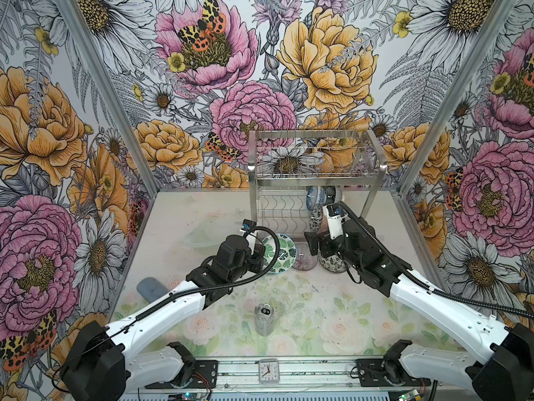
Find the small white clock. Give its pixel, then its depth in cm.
(268, 369), 74.3 cm
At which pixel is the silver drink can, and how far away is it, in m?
(264, 311), 0.728 m
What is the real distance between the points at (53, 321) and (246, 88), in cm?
89.6
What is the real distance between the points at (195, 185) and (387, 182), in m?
0.926
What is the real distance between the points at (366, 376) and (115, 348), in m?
0.671
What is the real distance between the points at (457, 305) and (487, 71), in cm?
76.5
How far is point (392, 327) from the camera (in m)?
0.844
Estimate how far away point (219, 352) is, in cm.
79.3
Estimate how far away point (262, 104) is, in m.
0.955
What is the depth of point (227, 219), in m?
1.124
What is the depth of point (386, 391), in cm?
73.6
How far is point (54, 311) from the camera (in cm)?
67.6
